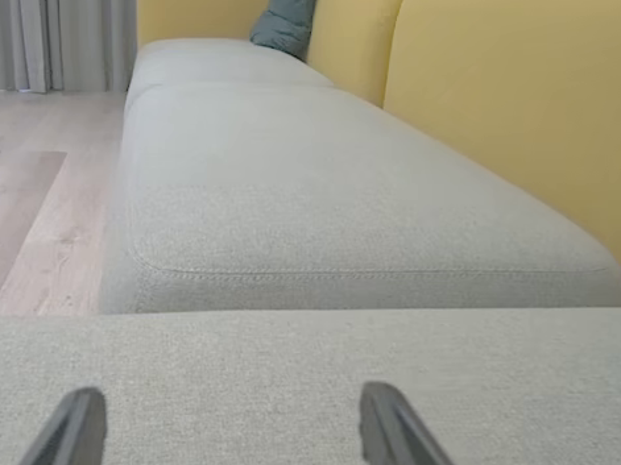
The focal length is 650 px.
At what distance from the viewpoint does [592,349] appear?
1.417 feet

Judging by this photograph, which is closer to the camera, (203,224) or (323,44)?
(203,224)

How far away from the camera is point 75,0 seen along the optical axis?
11.527ft

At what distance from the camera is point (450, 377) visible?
377mm

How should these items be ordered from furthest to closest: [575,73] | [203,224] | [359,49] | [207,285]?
[359,49] → [575,73] → [203,224] → [207,285]

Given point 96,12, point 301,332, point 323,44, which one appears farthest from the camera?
point 96,12

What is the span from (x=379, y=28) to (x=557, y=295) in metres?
1.205

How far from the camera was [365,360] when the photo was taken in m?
0.391

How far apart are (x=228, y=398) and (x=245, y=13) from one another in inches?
102.13

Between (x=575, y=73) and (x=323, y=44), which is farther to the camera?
(x=323, y=44)

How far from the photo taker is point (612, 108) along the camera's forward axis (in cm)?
86.1

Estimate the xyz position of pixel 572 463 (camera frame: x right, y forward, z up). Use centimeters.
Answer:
(12.5, 30.7, -11.0)

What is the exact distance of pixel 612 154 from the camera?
0.846 meters

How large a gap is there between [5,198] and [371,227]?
4.799ft

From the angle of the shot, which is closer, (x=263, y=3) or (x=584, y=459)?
(x=584, y=459)

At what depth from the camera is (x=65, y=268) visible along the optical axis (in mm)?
1403

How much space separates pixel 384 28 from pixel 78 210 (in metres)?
0.929

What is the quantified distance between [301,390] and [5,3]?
3679 millimetres

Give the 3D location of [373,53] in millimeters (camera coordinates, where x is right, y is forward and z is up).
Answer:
(154, 1778, 447)

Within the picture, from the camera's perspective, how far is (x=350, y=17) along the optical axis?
6.531ft

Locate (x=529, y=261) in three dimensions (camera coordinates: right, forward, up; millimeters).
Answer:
(225, 703, -33)

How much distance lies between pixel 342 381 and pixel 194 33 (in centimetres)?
263.3

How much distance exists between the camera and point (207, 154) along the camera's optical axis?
902 mm
